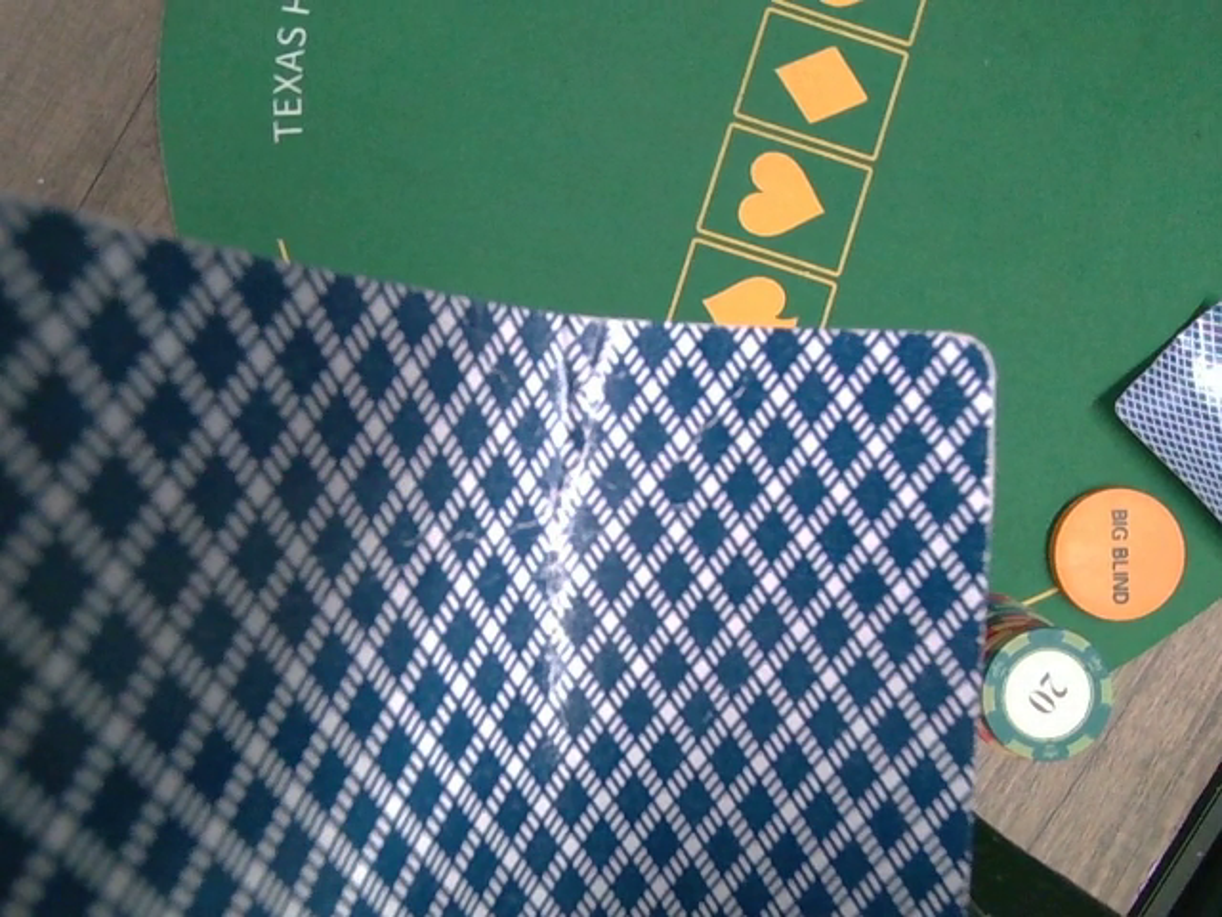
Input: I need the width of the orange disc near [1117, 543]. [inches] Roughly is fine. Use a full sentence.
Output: The width across the orange disc near [1117, 543] works out to 2 in.
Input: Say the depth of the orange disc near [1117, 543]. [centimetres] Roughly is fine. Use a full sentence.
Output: The orange disc near [1117, 543] lies at roughly 27 cm from the camera.
